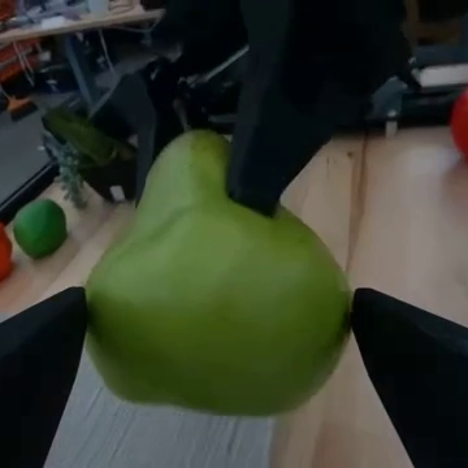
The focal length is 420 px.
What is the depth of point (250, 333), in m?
0.095
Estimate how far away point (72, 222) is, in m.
0.477
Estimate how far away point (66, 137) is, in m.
0.429
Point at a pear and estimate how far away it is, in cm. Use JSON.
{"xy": [217, 287], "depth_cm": 9.6}
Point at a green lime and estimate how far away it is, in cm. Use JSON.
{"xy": [40, 219], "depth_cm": 42.2}
